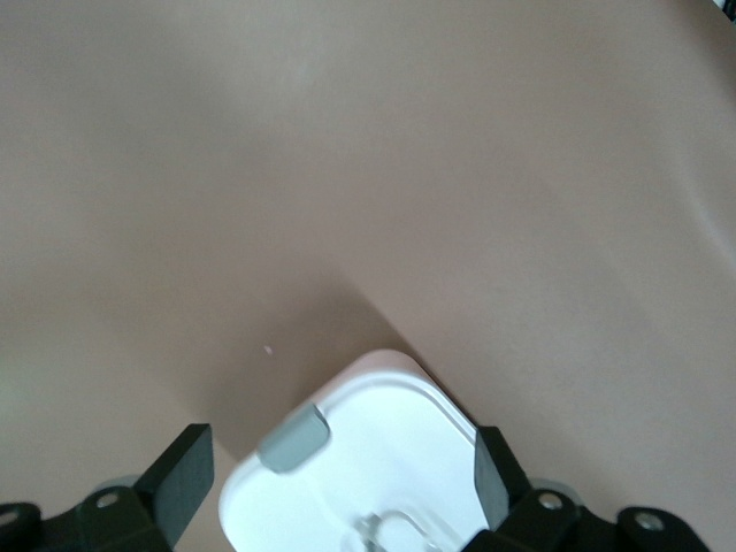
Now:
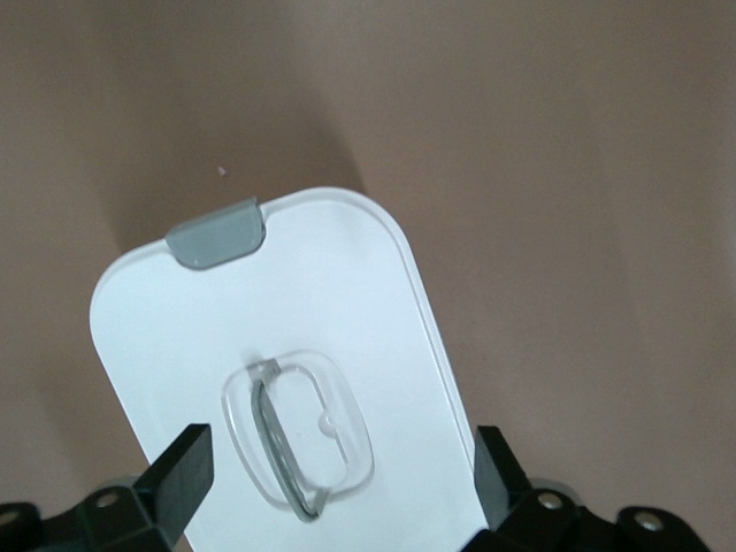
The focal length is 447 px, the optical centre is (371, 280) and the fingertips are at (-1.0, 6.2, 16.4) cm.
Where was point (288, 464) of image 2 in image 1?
out of view
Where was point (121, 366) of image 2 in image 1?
out of view
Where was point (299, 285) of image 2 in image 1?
[371, 455]
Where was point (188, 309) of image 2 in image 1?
[295, 502]
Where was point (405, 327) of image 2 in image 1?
[461, 455]
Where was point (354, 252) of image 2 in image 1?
[402, 418]
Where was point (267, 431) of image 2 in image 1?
out of view
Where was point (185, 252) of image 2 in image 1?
[278, 464]
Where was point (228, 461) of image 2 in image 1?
out of view
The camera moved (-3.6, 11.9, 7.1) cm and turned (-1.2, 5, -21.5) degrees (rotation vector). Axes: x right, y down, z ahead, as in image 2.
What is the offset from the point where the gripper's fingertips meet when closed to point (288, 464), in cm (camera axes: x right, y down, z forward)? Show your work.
In image 1: out of view, so can't triangulate
Estimated depth ≈ 31.4 cm
Right of the camera = (x - centre x) · depth / focal length = (288 - 371) · 31.4 / 447 = -5.8 cm
Down from the camera = (y - centre y) · depth / focal length = (464 - 280) · 31.4 / 447 = 12.9 cm
From the fingertips = (right, down, depth) - fingertips = (-5.8, 12.9, 31.4) - (-1.0, 6.2, 16.4) = (-4.8, 6.7, 15.0) cm
Would closing now pinch that exact spot? no
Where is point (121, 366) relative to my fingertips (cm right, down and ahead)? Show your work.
In image 1: out of view, so can't triangulate
Estimated depth ≈ 31.4 cm
Right of the camera ≈ -17.8 cm
Down from the camera ≈ 6.1 cm
From the fingertips = (right, down, depth) - fingertips = (-17.8, 6.1, 31.4) - (-1.0, 6.2, 16.4) = (-16.8, -0.1, 15.0) cm
Would closing now pinch that exact spot? no
